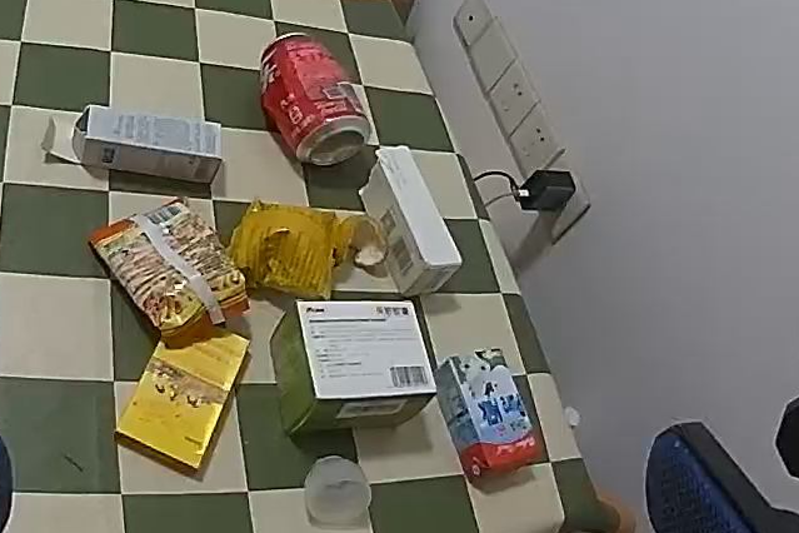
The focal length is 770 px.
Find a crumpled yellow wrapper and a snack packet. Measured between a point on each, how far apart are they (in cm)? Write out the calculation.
Crumpled yellow wrapper: pixel (290, 247), depth ≈ 53.0 cm
Snack packet: pixel (170, 278), depth ≈ 49.2 cm
Gap in the image plane ≈ 7.9 cm
Depth gap = 53.0 − 49.2 = 3.8 cm
Straight-line distance = √(gap in the image plane² + depth gap²) = √(7.9² + 3.8²) = 8.8 cm
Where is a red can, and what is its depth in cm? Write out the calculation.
Position in the image: (310, 96)
Edge pixels: (287, 35), (335, 165)
Size in the image = √((335 − 287)² + (165 − 35)²) = 139 px
Real size ≈ 12.1 cm
Depth = focal length × real size ÷ size in the image = 770 × 12.1 ÷ 139 = 67.0 cm
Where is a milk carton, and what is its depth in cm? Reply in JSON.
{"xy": [487, 413], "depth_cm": 52.0}
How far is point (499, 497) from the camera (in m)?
0.521
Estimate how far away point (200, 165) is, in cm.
57.3
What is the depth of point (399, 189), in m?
0.597
